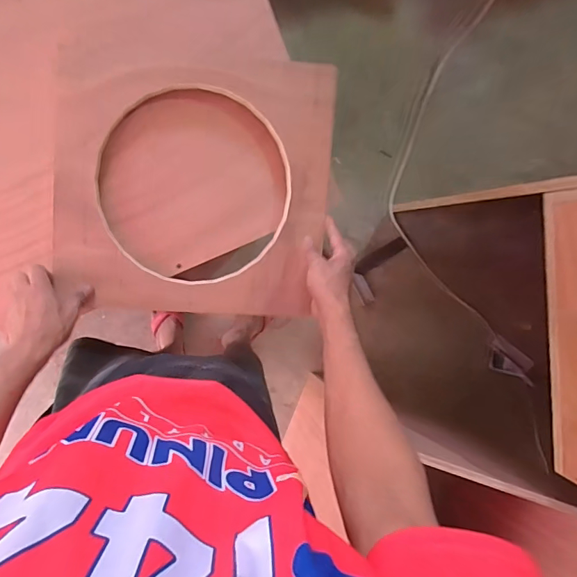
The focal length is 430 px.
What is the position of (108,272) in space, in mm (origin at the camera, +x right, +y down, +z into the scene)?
(-262, -22, 594)

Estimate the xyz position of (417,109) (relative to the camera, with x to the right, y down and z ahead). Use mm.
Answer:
(397, -566, 1470)

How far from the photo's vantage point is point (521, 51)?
5.177 ft

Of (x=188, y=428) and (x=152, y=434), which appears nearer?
(x=152, y=434)

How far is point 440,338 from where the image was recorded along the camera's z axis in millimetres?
1546

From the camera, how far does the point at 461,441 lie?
150.0cm

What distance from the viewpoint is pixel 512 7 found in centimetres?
157.2

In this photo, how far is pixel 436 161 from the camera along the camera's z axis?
5.020 ft

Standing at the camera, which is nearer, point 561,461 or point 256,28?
point 256,28

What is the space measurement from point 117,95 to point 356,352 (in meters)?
0.467

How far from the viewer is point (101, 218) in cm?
59.1

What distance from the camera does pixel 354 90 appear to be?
4.522ft

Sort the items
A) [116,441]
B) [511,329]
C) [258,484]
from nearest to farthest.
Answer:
[116,441]
[258,484]
[511,329]

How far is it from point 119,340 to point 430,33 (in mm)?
1342

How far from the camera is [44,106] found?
56.0 centimetres

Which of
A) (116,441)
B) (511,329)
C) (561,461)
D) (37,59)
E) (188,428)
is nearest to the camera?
(116,441)

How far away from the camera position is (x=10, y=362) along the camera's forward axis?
0.448 m

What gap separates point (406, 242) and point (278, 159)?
94.0 cm

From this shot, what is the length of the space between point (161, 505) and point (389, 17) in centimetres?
146.3

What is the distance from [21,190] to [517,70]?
1.612 m

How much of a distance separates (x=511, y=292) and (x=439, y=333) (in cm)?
42.7

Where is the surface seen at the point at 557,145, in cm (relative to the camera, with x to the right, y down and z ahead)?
(86.8, -46.5, 158.3)
